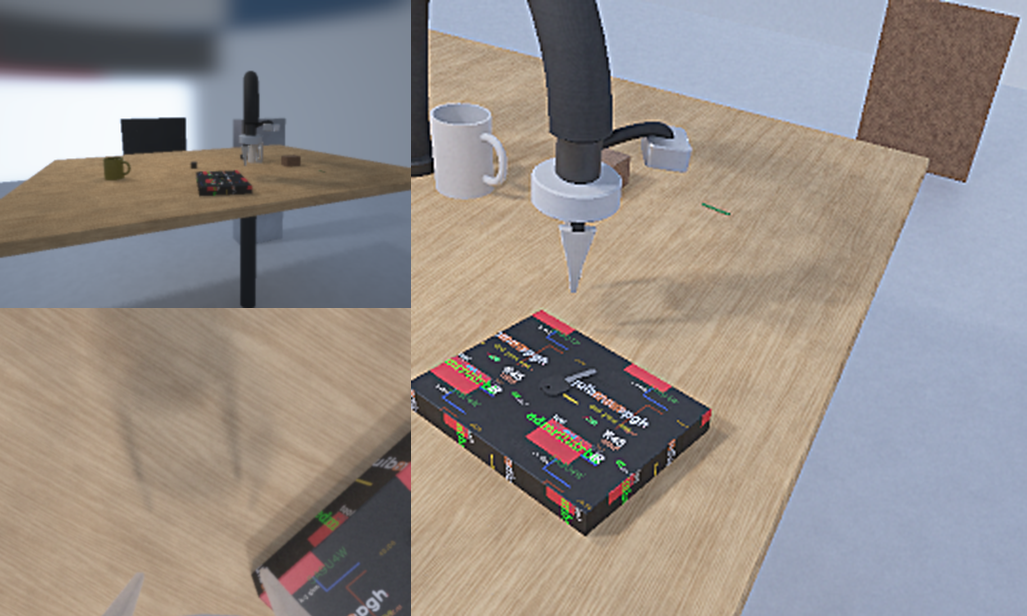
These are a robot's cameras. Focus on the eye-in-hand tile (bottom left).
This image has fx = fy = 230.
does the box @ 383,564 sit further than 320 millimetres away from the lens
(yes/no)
No.

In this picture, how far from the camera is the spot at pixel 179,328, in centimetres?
It's about 16.1 centimetres away.

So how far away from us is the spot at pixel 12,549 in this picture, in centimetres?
The camera is 18.0 centimetres from the spot at pixel 12,549.

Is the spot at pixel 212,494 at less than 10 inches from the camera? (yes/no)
Yes.

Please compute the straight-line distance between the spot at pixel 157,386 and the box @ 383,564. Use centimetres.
That's roughly 19.6 centimetres.

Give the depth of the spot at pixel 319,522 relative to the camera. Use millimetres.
It's roughly 171 millimetres from the lens.

